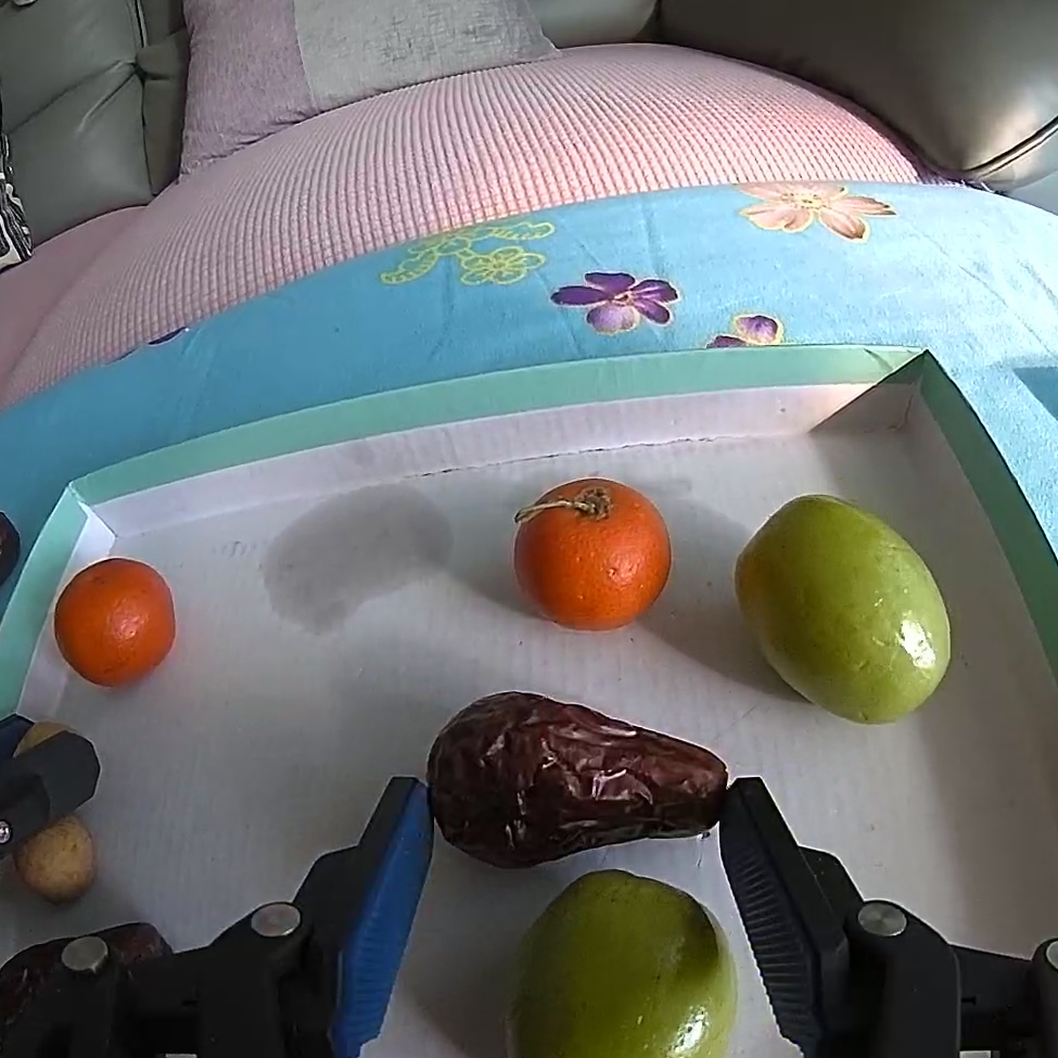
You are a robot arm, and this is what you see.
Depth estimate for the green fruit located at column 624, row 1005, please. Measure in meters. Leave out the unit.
0.087

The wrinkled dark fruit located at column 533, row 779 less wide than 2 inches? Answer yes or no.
Yes.

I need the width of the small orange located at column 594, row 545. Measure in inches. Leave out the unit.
1.4

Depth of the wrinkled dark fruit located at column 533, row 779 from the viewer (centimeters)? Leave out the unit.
11.4

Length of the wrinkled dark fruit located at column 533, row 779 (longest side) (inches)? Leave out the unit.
2.1

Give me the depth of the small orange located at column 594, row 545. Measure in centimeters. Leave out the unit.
14.0

